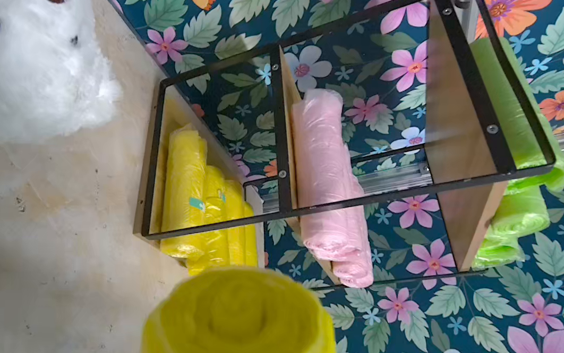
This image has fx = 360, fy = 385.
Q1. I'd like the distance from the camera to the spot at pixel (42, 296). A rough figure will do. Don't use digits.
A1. twenty-five centimetres

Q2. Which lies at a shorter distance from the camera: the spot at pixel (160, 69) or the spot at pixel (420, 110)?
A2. the spot at pixel (160, 69)

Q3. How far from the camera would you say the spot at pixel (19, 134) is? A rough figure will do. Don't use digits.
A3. twenty centimetres

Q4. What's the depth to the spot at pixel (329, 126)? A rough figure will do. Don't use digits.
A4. thirty-eight centimetres

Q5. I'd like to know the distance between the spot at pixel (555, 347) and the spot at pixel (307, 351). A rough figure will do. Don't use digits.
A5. seventy-eight centimetres

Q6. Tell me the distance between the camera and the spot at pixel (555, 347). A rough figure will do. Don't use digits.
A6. sixty-five centimetres

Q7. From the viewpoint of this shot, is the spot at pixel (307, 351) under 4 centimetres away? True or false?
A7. false

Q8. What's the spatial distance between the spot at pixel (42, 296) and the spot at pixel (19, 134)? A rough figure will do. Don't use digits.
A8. twelve centimetres

